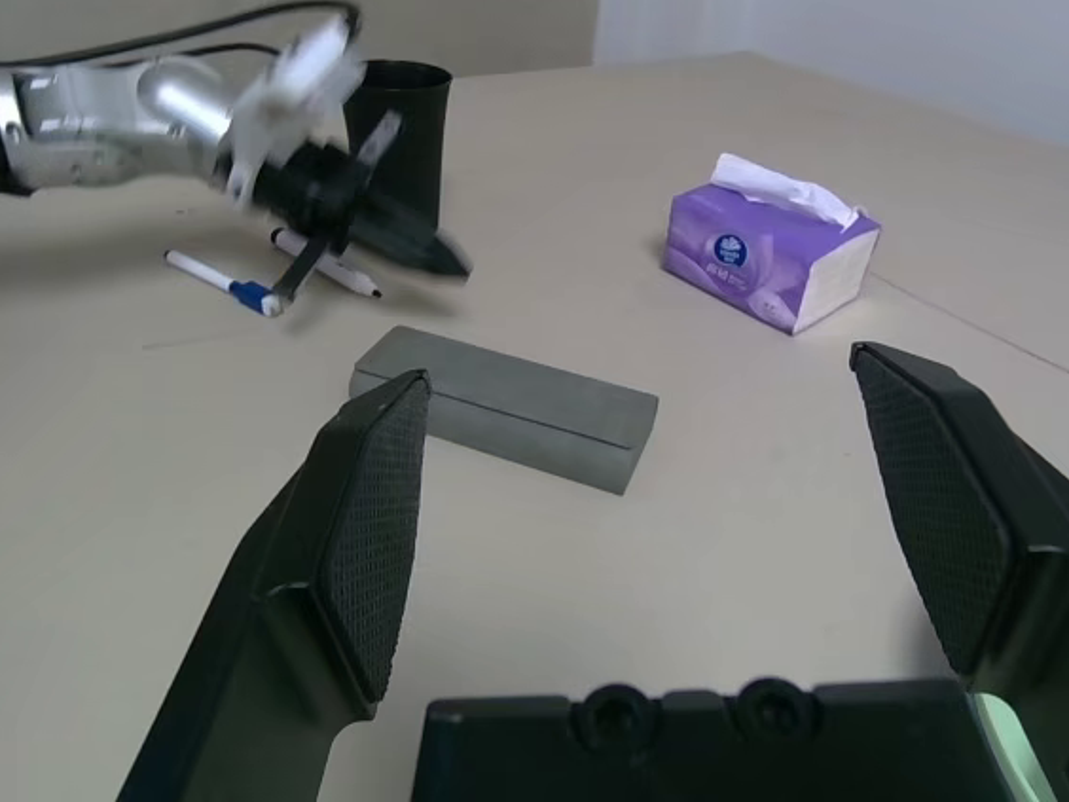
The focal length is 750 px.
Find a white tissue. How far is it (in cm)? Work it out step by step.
Position in the image: (738, 175)
Endpoints: (715, 167), (856, 218)
Apparent size = sqrt((856 - 715)^2 + (218 - 167)^2) = 150 px
Physical size ≈ 10.5 cm
Depth = focal length * physical size / apparent size = 750 * 10.5 / 150 = 52.5 cm
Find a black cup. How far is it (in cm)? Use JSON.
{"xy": [414, 90], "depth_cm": 50.4}
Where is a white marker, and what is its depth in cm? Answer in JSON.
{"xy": [253, 294], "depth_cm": 47.1}
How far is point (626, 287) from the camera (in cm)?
54.6
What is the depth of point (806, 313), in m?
0.51
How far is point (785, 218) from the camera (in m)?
0.52
